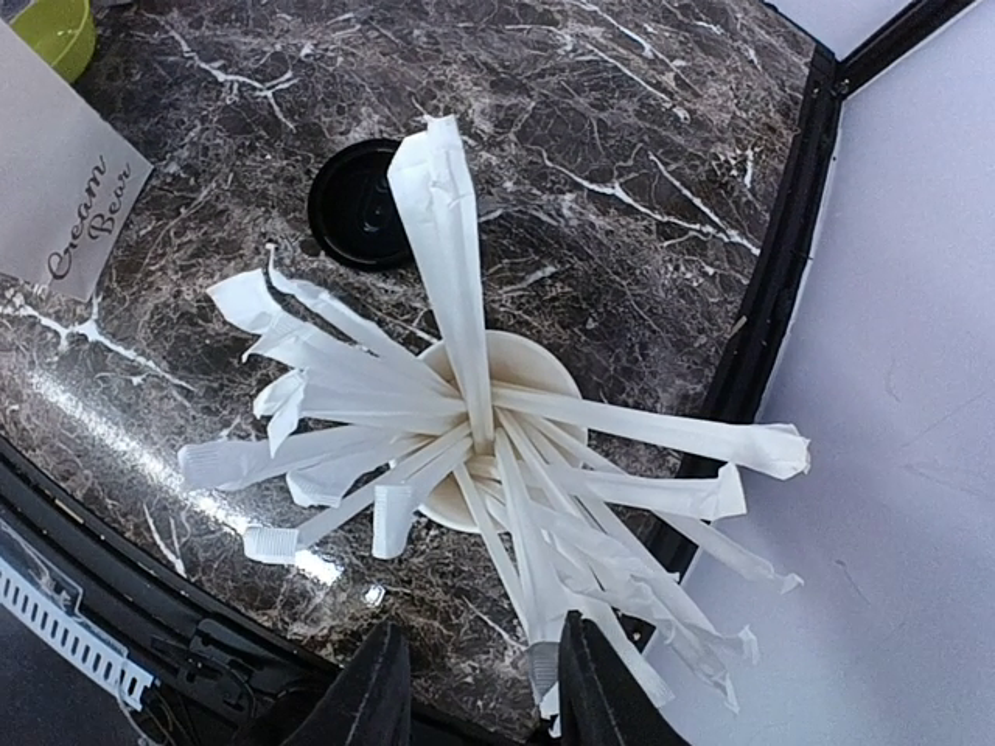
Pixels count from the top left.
Q: To grab the black lid at (353, 218), do I steer left or right?
(A) right
(B) left
A: B
Q: Work out whether, in its camera frame, the gripper shifts up or down to point straight at the black lid at (353, 218).
(A) up
(B) down
A: A
Q: If we only count the gripper's forward direction, how far is the black lid at (353, 218) from the fingertips?
(A) 429 mm
(B) 280 mm
A: B
